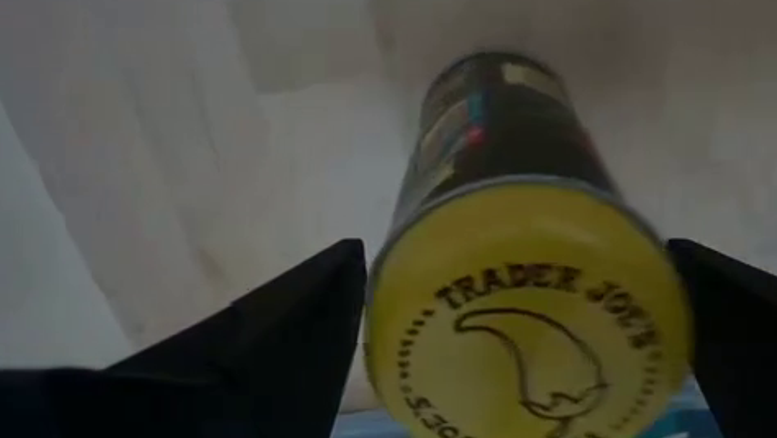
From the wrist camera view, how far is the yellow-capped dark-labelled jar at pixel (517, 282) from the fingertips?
Approx. 0.037 metres.
